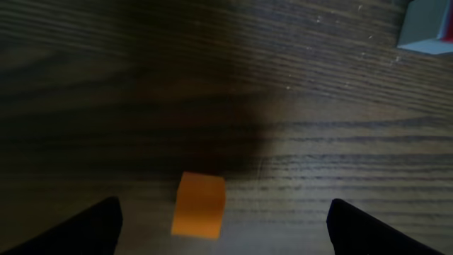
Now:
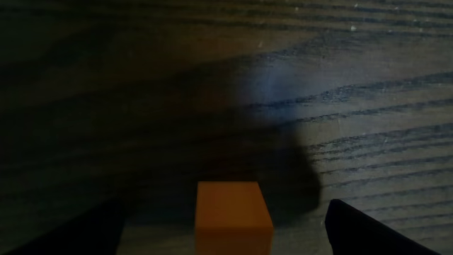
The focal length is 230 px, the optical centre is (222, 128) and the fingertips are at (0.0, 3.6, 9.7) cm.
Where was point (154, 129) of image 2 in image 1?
[160, 132]
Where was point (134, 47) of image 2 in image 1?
[156, 81]
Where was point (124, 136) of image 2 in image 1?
[140, 133]
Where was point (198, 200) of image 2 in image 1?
[182, 179]
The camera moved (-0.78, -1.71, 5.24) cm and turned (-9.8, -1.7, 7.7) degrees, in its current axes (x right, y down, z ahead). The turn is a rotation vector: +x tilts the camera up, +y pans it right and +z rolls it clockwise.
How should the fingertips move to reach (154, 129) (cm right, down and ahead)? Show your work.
In image 1: (160, 132)
Lens distortion: small
With the camera's turn undone = (160, 132) rotated by (9.8, 1.7, -7.7) degrees = (165, 101)
Parallax in y = 101 - 129 = -28 px
Pixels from centre = 101 - 128 = -27 px
Depth = (focal length * move down - pixels from centre * move ahead) / parallax = (230 * (-1.71) - (-27) * 5.24) / (-28) = (-393.3 - (-141.48)) / (-28) = -251.82 / (-28) = 9.0 cm
Right of the camera = (x - centre x) * depth / focal length = (154 - 222) * 9.0 / 230 = -2.7 cm
Down from the camera = (y - centre y) * depth / focal length = (129 - 128) * 9.0 / 230 = 0.0 cm
From the fingertips = (right, down, depth) - fingertips = (-2.7, 0.0, 9.0) - (0.0, 3.6, 9.7) = (-2.7, -3.6, -0.7) cm
Is that point where the fingertips would close? no
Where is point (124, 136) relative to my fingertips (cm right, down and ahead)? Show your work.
In image 1: (140, 133)
Lens distortion: small
With the camera's turn undone = (140, 133) rotated by (9.8, 1.7, -7.7) degrees = (146, 104)
Parallax in y = 104 - 136 = -32 px
Pixels from centre = 104 - 128 = -24 px
Depth = (focal length * move down - pixels from centre * move ahead) / parallax = (230 * (-1.71) - (-24) * 5.24) / (-32) = (-393.3 - (-125.76)) / (-32) = -267.54 / (-32) = 8.4 cm
Right of the camera = (x - centre x) * depth / focal length = (124 - 222) * 8.4 / 230 = -3.6 cm
Down from the camera = (y - centre y) * depth / focal length = (136 - 128) * 8.4 / 230 = 0.3 cm
From the fingertips = (right, down, depth) - fingertips = (-3.6, 0.3, 8.4) - (0.0, 3.6, 9.7) = (-3.6, -3.3, -1.3) cm
Is that point where the fingertips would close? no
